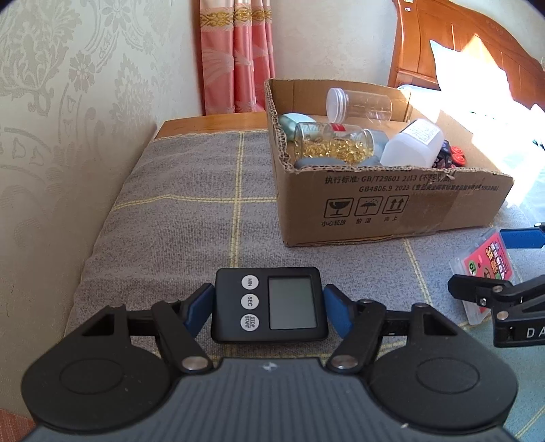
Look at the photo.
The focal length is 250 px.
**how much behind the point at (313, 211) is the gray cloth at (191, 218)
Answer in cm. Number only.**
4.8

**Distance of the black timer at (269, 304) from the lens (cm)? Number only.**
14.3

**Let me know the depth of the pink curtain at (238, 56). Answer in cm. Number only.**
65.4

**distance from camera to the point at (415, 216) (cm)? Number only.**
19.2

